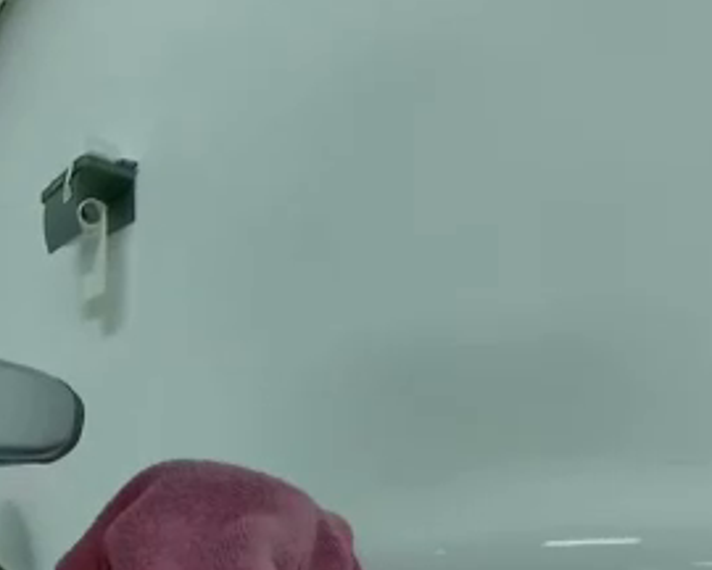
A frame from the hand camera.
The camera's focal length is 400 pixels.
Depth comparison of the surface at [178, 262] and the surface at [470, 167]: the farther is the surface at [178, 262].
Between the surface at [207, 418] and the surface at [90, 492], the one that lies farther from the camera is the surface at [90, 492].
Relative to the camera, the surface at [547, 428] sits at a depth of 35 cm.
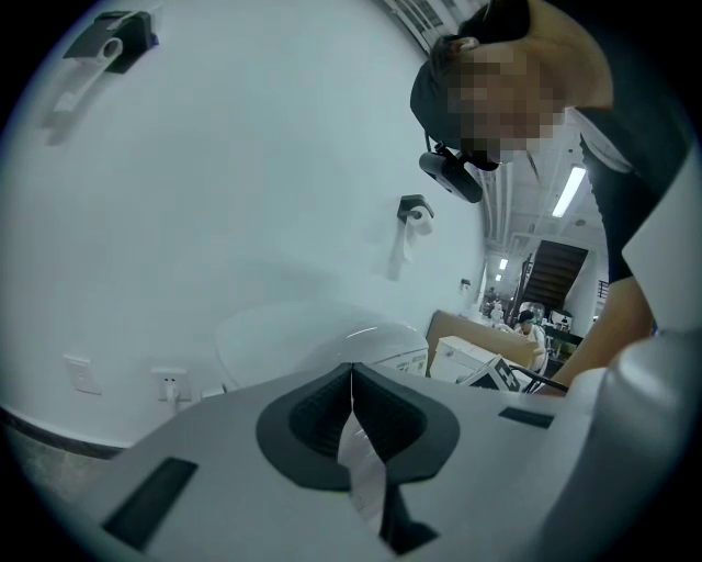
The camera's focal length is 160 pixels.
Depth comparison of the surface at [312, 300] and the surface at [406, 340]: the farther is the surface at [312, 300].
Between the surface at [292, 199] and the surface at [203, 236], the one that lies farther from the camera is the surface at [292, 199].
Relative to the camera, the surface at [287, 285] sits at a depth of 41 cm.
